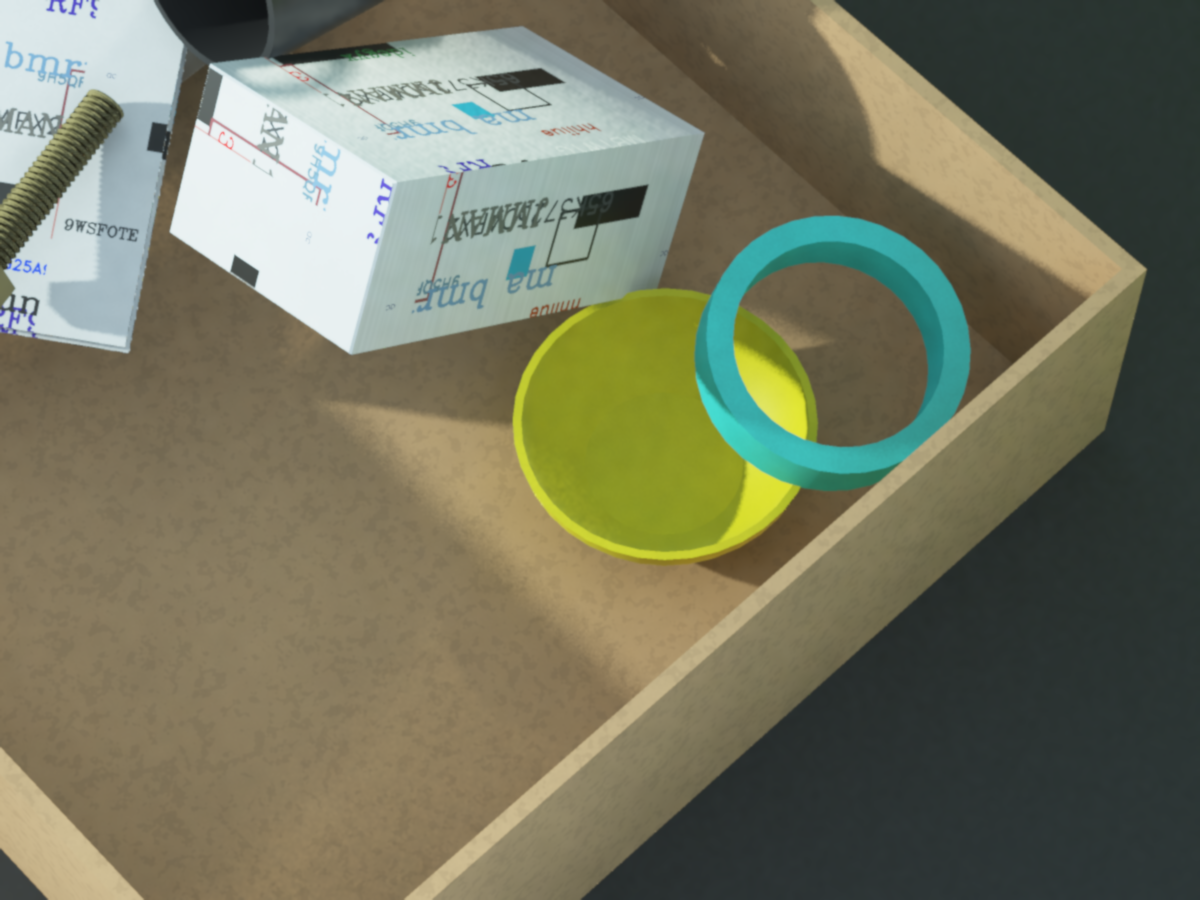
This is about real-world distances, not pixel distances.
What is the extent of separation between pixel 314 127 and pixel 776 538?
23.7 cm

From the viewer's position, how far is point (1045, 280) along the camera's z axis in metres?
1.302

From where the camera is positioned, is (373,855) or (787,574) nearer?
(787,574)

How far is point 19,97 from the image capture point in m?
1.319

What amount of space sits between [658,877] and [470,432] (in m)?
0.185

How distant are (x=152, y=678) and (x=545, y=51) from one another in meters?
0.271

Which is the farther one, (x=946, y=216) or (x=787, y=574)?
(x=946, y=216)

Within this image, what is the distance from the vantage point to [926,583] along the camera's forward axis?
132.5 cm

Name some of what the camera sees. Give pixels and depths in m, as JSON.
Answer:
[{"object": "bowl", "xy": [652, 430], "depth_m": 1.351}]

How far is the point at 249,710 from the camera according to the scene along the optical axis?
130.6 centimetres

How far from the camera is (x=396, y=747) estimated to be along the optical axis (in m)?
1.300

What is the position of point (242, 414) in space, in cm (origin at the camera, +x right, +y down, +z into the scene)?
(-13.2, -1.3, 135.9)

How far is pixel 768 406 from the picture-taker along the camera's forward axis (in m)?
1.343

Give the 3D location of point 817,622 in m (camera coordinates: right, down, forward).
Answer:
(0.074, 0.059, 1.255)

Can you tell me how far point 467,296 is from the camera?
4.158ft

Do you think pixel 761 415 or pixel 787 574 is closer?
pixel 787 574

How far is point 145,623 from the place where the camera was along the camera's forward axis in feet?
4.335
